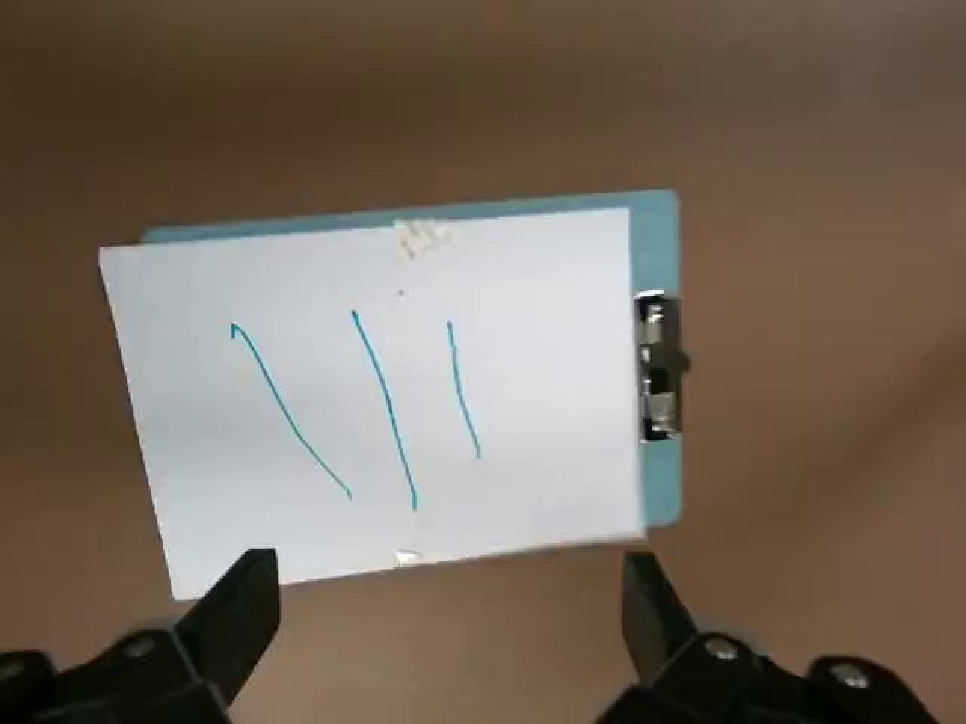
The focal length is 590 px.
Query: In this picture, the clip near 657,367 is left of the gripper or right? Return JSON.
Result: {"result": "right"}
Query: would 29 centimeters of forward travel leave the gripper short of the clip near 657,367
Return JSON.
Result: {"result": false}
